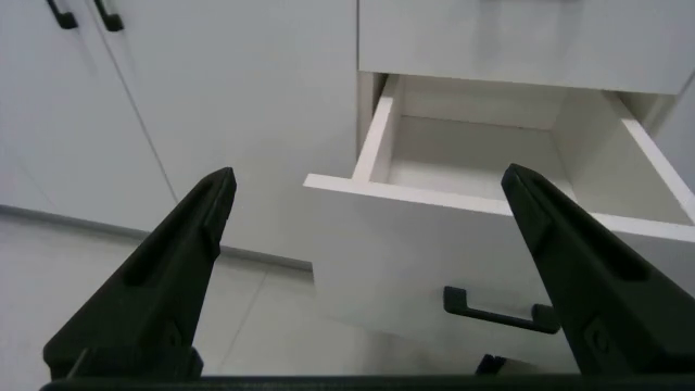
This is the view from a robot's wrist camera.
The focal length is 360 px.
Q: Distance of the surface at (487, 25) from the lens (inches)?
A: The surface at (487, 25) appears at a camera distance of 16.0 in.
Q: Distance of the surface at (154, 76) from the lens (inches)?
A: The surface at (154, 76) appears at a camera distance of 21.7 in.
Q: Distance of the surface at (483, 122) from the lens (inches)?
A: The surface at (483, 122) appears at a camera distance of 27.2 in.
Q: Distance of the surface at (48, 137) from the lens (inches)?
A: The surface at (48, 137) appears at a camera distance of 27.5 in.
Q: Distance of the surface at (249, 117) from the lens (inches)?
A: The surface at (249, 117) appears at a camera distance of 21.9 in.
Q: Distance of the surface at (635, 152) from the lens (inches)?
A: The surface at (635, 152) appears at a camera distance of 16.3 in.
